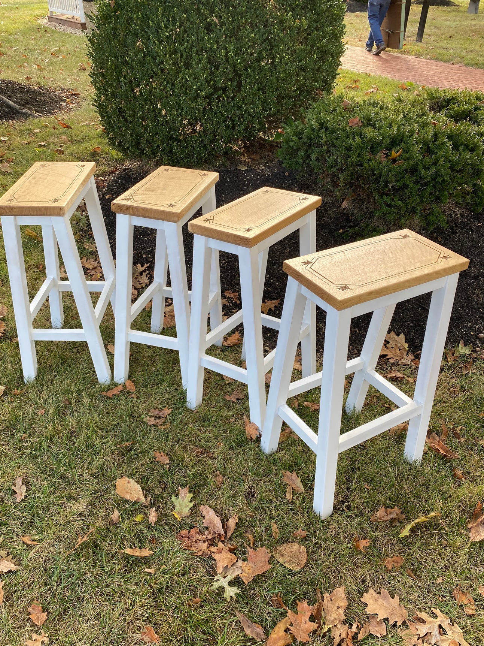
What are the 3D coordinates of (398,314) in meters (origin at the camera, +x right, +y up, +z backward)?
(1.15, 0.06, -3.66)

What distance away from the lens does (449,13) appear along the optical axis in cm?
1620

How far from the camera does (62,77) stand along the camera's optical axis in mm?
9257

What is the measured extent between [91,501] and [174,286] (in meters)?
1.21

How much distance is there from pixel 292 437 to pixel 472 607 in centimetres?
113

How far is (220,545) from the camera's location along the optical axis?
2242 millimetres

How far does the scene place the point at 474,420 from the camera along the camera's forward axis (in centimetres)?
290

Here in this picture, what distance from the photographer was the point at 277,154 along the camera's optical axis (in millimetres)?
4303

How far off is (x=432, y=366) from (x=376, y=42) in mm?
10741

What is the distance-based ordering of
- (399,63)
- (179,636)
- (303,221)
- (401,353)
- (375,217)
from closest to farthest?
(179,636)
(303,221)
(401,353)
(375,217)
(399,63)

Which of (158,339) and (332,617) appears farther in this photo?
(158,339)

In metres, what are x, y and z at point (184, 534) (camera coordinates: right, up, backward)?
(-0.27, -1.00, -2.30)

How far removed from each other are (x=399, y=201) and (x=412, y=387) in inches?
57.1

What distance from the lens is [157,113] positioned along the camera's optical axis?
15.1 ft

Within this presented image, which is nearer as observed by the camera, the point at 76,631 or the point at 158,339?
the point at 76,631

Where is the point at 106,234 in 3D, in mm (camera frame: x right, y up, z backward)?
(-903, 584, -3290)

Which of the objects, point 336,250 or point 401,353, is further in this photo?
point 401,353

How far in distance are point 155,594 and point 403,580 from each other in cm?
108

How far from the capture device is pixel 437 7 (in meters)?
17.5

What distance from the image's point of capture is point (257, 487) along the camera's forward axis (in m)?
2.52

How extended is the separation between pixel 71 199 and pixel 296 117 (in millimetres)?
3092

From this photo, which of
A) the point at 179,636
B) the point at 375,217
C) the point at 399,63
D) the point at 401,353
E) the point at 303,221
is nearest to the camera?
the point at 179,636

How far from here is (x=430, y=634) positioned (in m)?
1.97
